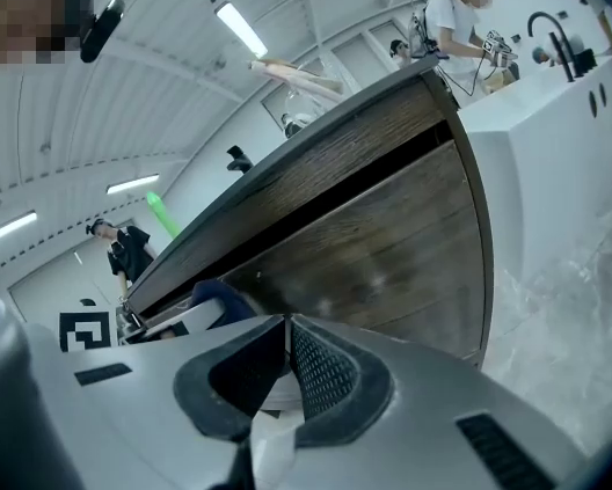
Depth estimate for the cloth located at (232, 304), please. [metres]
0.221 m.
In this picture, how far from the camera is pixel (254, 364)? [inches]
3.0 in.
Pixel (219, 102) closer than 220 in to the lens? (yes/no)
Yes.
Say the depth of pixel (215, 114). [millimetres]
2805 mm.
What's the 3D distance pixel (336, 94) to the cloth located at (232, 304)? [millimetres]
347 mm.
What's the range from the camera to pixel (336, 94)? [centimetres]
21.6 cm.
